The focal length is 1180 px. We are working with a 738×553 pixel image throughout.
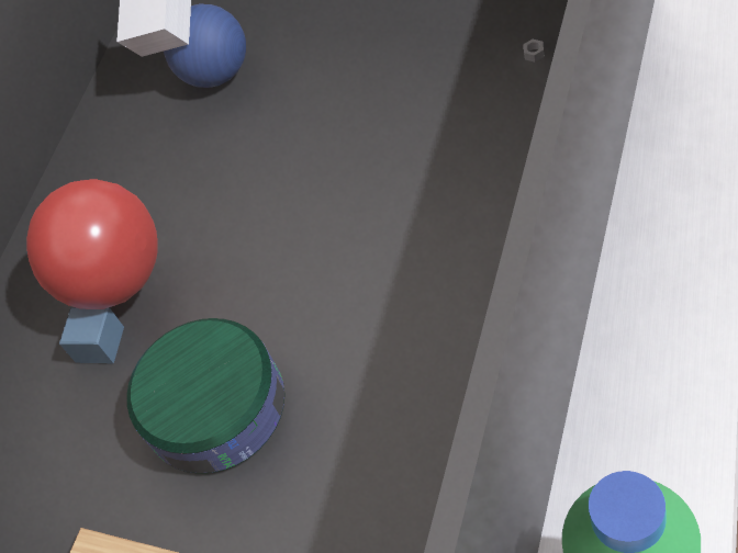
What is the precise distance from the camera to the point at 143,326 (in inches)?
28.59

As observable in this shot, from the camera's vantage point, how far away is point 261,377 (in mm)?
645

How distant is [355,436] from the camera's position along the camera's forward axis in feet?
2.139

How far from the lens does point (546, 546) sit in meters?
0.597

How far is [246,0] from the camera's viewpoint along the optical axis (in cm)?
87.1

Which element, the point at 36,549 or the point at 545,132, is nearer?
the point at 545,132

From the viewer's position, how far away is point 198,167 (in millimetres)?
789

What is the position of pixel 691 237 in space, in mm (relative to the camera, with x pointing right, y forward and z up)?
(184, 678, 22)

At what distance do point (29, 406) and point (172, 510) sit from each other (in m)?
0.126

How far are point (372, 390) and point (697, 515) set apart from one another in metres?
0.186

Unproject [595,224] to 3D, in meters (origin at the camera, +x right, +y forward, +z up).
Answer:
(0.125, 0.654, 0.029)

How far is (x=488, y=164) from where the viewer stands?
2.416ft

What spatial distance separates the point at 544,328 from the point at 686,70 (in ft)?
0.920

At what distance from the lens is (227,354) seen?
0.658m

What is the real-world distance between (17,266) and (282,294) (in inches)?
7.53
